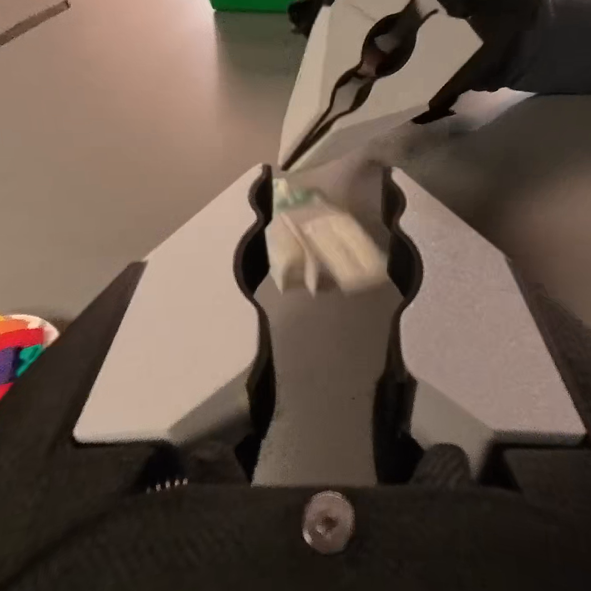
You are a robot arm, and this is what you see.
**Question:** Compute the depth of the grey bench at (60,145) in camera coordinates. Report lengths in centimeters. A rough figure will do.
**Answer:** 31

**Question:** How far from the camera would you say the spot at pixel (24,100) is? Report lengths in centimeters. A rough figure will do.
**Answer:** 36

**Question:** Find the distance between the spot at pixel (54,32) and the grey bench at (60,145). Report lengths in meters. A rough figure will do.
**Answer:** 0.23

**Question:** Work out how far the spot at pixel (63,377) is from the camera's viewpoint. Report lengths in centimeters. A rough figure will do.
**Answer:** 8

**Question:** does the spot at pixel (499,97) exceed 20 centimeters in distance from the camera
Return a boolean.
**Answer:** true

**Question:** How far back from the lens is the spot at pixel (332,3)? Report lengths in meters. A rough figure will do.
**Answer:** 0.16

